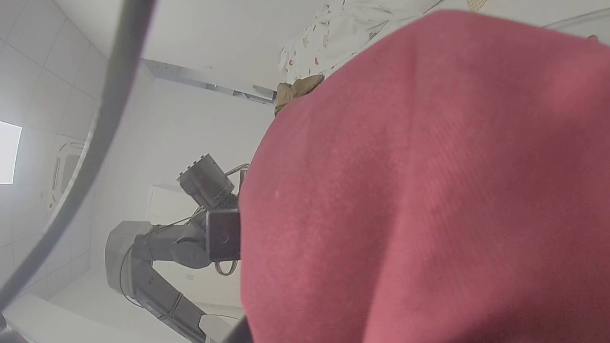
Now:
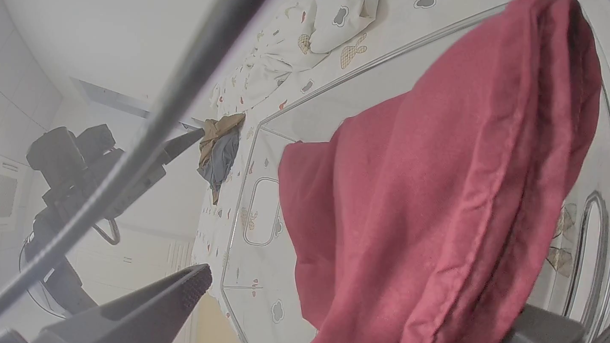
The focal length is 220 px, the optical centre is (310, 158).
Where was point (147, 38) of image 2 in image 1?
[207, 6]
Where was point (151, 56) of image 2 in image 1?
[212, 25]
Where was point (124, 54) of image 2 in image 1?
[185, 26]
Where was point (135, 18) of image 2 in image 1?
out of view
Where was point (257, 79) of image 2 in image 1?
[343, 34]
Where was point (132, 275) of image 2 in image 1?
hidden
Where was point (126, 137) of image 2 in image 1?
[191, 109]
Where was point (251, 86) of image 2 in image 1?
[333, 43]
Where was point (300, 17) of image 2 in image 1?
out of view
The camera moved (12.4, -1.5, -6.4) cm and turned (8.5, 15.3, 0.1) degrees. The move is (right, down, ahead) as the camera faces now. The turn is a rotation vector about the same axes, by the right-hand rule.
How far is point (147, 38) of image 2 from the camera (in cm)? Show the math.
Match in image 1: (207, 6)
Lens distortion: too large to triangulate
Depth ≈ 128.2 cm
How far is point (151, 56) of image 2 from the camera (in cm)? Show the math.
Match in image 1: (212, 25)
Lens distortion: too large to triangulate
Depth ≈ 149.4 cm
